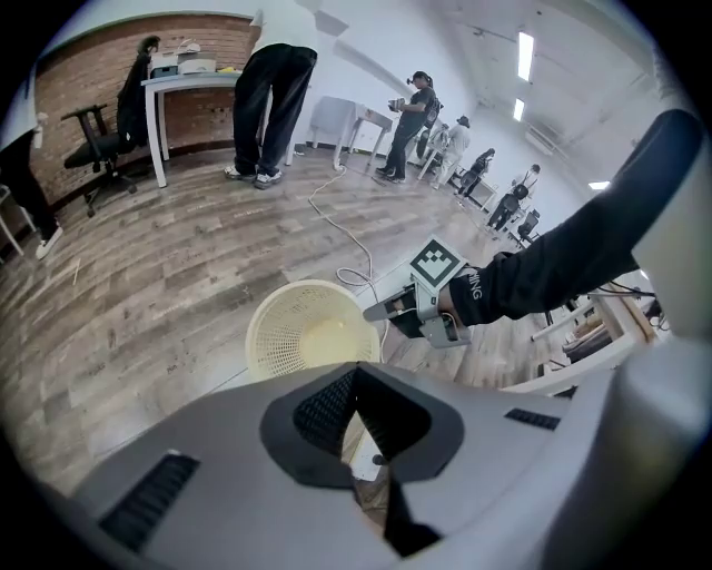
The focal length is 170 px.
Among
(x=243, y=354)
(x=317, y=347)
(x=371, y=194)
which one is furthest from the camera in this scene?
(x=371, y=194)

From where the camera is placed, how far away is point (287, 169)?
130.2cm

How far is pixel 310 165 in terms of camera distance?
59.98 inches

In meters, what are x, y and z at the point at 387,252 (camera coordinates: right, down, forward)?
(0.205, -0.190, 1.030)

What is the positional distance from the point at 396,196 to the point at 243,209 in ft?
5.143

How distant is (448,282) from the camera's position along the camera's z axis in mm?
221

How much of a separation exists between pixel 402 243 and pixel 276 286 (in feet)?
2.909

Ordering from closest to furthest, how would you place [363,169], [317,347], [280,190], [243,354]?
[317,347] → [243,354] → [280,190] → [363,169]

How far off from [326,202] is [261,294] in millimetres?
858

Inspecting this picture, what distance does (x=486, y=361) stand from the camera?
2.526 ft

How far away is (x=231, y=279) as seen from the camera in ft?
1.900

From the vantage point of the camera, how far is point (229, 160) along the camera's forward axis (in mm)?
1117

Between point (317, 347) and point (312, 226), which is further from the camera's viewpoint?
point (312, 226)

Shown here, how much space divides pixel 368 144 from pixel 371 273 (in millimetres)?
3049

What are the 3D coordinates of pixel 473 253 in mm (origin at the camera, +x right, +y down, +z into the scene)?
(1339, -331, 1658)

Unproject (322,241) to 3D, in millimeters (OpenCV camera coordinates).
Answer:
(-177, -224, 883)

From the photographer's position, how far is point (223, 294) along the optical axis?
21.10 inches

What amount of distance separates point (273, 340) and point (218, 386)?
372 millimetres

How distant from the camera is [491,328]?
949 millimetres

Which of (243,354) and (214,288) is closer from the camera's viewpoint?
(243,354)

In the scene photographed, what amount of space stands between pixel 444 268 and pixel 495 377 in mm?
1022

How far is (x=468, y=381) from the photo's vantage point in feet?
2.154

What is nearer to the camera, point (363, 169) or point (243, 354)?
point (243, 354)
